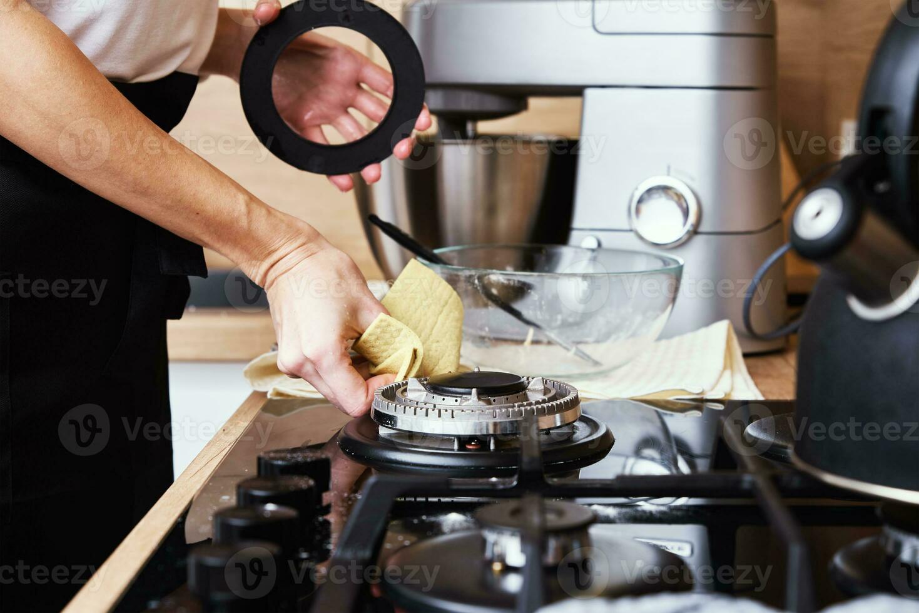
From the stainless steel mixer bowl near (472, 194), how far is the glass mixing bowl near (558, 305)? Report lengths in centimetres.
About 24.2 centimetres.
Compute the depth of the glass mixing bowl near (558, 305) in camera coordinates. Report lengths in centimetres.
About 116.3 centimetres.
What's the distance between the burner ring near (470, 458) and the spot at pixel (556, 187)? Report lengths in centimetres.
About 60.2 centimetres.
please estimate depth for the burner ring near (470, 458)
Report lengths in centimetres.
About 83.1 centimetres.
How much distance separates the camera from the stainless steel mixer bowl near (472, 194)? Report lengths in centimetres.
About 136.9 centimetres.
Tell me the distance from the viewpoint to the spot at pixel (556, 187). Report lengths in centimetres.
About 138.9 centimetres.
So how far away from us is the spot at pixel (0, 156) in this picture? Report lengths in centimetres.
About 98.4 centimetres.
